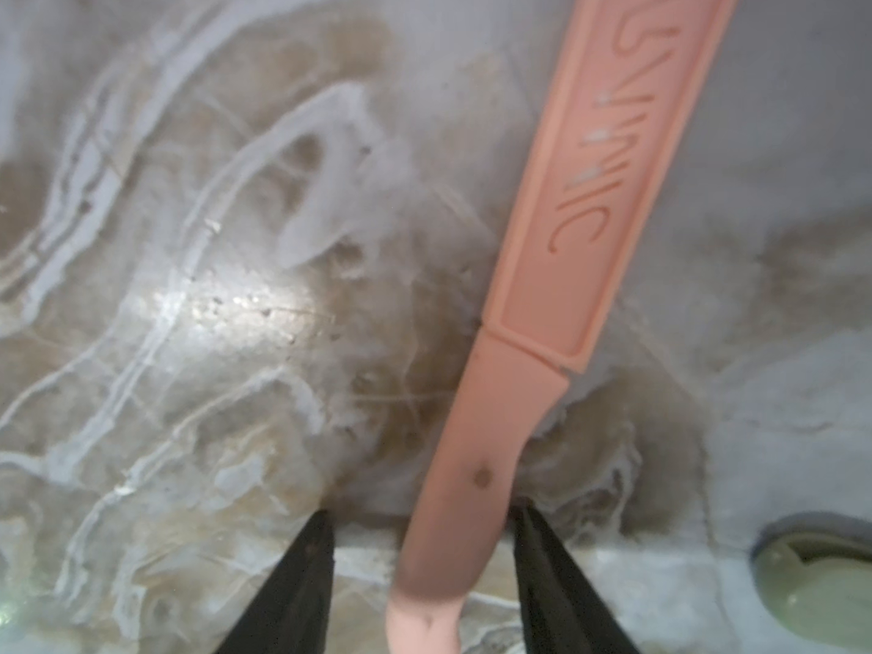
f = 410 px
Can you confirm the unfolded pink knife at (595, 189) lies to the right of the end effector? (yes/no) yes
